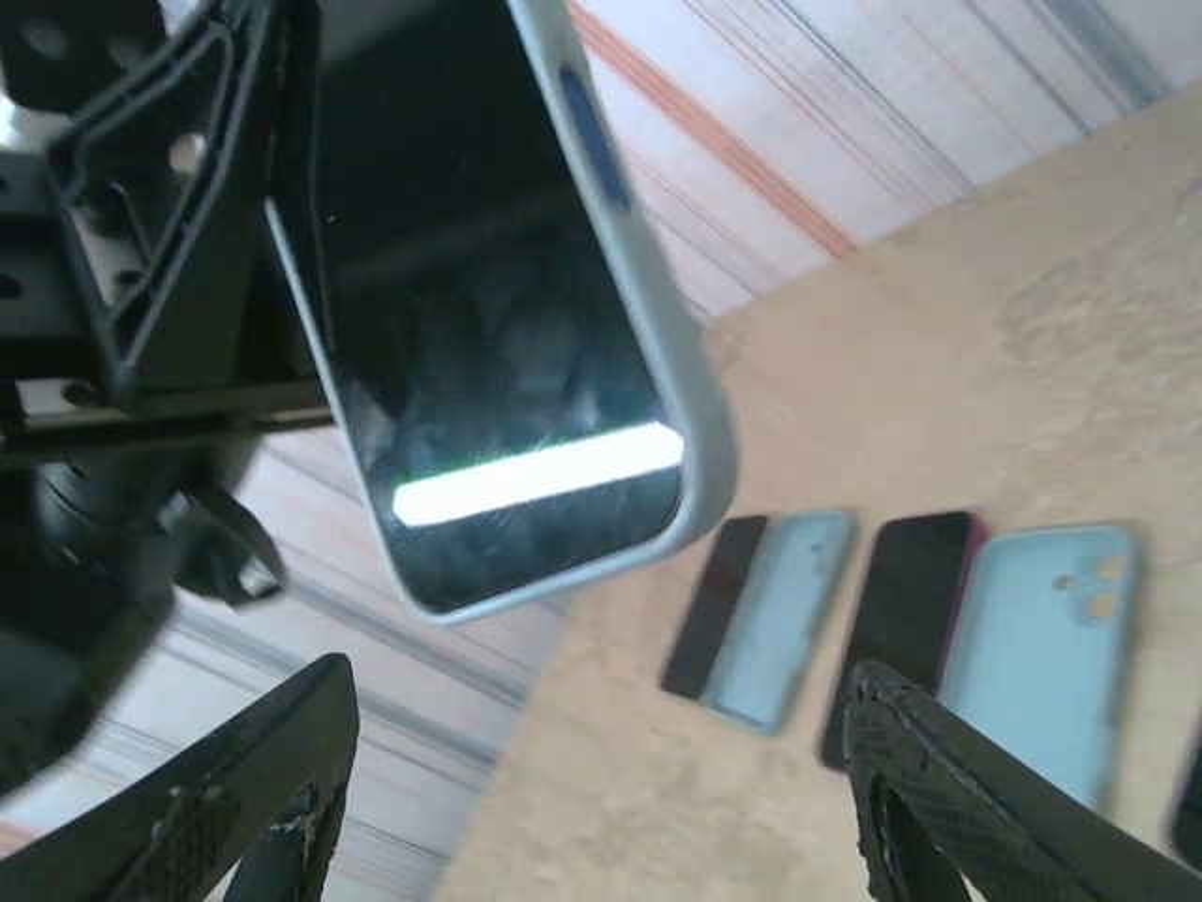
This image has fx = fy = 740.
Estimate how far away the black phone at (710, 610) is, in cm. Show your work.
True size ≈ 14.4 cm
Edges: (678, 694), (747, 517)
Size in the image = sqrt((747 - 678)^2 + (694 - 517)^2) = 190 px
Distance = focal length * true size / size in the image = 740 * 14.4 / 190 = 56.1 cm
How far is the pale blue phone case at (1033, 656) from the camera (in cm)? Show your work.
True size ≈ 7.5 cm
Edges: (950, 644), (1123, 670)
Size in the image = sqrt((1123 - 950)^2 + (670 - 644)^2) = 175 px
Distance = focal length * true size / size in the image = 740 * 7.5 / 175 = 31.7 cm
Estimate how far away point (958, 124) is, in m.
0.53
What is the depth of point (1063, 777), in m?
0.29
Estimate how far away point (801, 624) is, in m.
0.47
